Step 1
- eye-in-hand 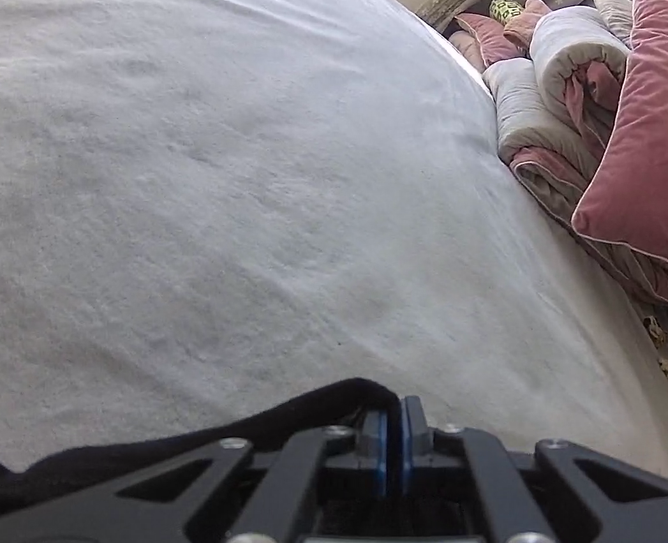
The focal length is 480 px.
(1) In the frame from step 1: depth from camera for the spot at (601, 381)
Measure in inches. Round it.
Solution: 15 inches
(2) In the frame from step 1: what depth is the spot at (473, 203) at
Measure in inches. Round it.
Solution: 16 inches
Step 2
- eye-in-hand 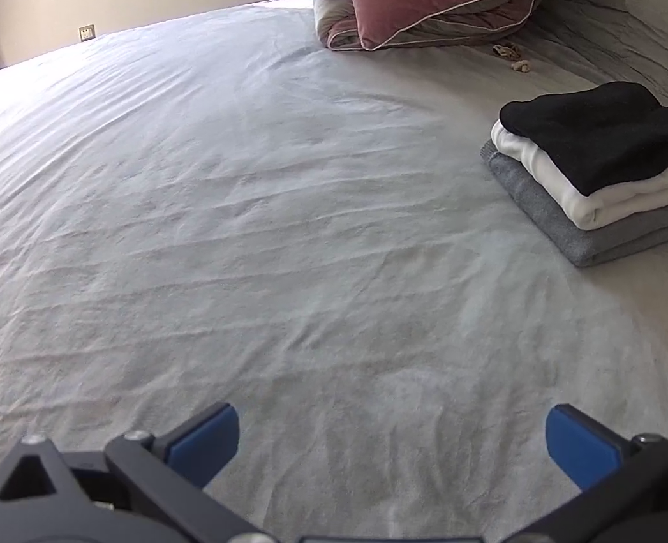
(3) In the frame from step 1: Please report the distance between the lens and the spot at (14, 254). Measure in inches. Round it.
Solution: 5 inches
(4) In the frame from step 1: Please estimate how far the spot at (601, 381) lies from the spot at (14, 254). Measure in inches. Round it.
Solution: 17 inches
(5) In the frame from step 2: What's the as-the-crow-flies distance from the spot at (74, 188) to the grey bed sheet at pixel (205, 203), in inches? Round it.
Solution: 9 inches
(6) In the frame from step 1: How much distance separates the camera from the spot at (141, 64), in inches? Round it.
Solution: 9 inches
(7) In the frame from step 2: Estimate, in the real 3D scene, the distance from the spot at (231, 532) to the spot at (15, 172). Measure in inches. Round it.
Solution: 31 inches
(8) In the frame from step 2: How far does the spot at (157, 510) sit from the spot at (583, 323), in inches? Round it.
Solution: 15 inches
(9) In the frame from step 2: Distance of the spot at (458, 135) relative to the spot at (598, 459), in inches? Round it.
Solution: 22 inches
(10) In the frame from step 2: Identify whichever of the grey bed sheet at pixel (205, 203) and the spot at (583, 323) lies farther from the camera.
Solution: The grey bed sheet at pixel (205, 203)
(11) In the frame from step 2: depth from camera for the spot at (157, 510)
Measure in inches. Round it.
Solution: 3 inches
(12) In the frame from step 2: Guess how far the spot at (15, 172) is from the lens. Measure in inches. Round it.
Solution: 25 inches
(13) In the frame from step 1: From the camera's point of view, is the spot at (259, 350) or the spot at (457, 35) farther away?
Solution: The spot at (457, 35)
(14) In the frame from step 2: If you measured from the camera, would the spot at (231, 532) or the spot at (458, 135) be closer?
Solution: The spot at (231, 532)
